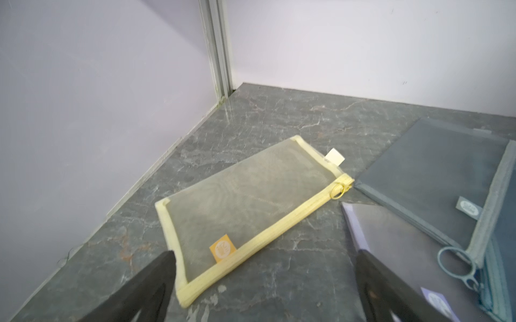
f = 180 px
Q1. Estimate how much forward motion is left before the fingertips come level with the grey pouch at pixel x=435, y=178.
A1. approx. 0.138 m

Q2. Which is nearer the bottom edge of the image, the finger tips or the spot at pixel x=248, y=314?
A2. the spot at pixel x=248, y=314

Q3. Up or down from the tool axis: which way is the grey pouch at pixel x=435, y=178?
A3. down

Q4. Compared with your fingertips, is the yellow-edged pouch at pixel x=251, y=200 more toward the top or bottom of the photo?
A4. top

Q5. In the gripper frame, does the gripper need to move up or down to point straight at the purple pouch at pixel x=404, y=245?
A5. down

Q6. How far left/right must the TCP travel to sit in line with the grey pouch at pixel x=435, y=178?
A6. 0.230 m right

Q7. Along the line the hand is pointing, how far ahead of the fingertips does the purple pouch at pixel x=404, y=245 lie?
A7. approx. 0.063 m

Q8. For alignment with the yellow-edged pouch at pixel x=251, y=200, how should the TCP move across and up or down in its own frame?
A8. 0.010 m left, 0.056 m down

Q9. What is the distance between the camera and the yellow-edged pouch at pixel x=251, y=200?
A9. approx. 0.223 m

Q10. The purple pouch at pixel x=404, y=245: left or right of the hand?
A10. right

